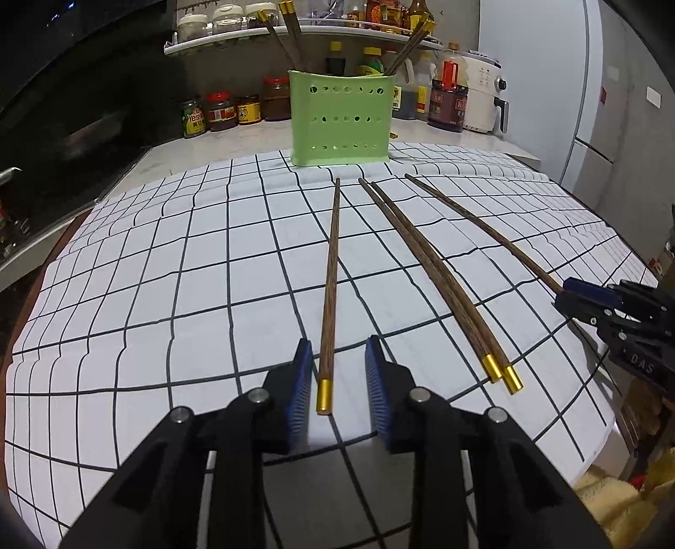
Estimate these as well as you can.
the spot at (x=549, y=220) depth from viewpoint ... 25.5 centimetres
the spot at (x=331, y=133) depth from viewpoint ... 29.2 centimetres
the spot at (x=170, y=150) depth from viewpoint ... 50.2 centimetres
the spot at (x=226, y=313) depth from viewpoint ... 14.6 centimetres
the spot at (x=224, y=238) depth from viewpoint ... 20.2 centimetres
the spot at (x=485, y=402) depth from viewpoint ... 10.9 centimetres
